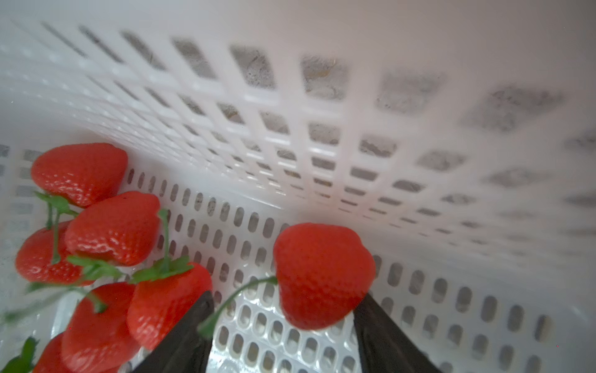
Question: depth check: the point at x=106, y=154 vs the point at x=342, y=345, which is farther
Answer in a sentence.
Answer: Measured from the camera, the farther of the point at x=106, y=154 and the point at x=342, y=345 is the point at x=106, y=154.

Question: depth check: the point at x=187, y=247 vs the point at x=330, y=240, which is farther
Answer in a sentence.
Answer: Measured from the camera, the farther of the point at x=187, y=247 and the point at x=330, y=240 is the point at x=187, y=247.

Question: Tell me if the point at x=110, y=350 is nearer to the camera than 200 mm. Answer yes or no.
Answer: yes

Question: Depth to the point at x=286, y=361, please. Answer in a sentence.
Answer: Along the camera's viewing axis, the point at x=286, y=361 is 113 mm out.

